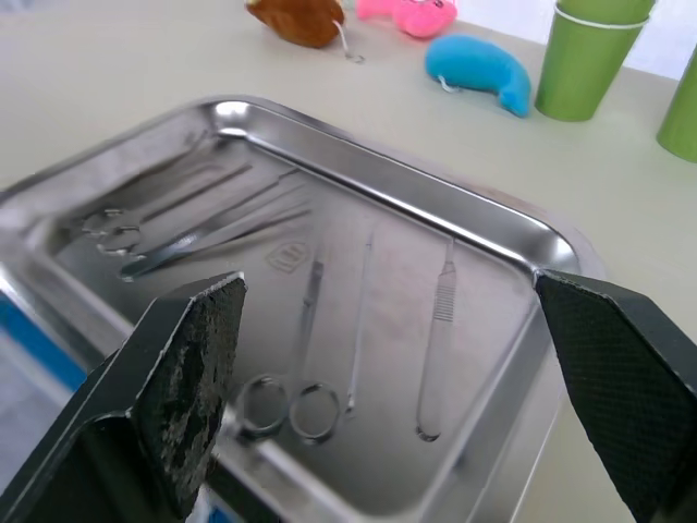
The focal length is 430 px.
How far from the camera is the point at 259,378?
0.188m

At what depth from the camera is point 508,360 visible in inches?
7.94

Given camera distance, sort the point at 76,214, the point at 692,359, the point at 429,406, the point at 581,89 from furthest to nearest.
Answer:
the point at 581,89 > the point at 76,214 > the point at 429,406 > the point at 692,359

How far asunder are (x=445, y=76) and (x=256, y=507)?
394 millimetres

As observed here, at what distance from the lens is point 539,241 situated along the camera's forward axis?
240 mm

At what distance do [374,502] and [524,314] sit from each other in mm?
124

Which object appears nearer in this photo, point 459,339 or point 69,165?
point 459,339

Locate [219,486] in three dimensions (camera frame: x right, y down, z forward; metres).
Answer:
(-0.043, 0.076, 0.141)

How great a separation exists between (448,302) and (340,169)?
0.417 ft

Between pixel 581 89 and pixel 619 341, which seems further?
pixel 581 89

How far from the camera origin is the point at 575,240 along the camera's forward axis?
0.232m

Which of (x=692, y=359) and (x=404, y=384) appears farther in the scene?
(x=404, y=384)

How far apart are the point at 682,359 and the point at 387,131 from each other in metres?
0.315

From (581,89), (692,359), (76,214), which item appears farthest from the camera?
(581,89)

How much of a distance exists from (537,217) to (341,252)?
0.114m

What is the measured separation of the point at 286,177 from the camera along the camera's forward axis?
303 millimetres

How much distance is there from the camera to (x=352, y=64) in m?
0.461

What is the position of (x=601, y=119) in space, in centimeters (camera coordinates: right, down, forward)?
(24.0, -12.9, 39.9)

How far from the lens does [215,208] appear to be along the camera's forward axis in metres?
0.274

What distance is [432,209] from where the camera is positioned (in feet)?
0.889

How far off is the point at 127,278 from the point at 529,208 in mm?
227

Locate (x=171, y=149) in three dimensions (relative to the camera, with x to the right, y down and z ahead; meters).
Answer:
(-0.127, -0.077, 0.306)

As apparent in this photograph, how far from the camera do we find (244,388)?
184mm
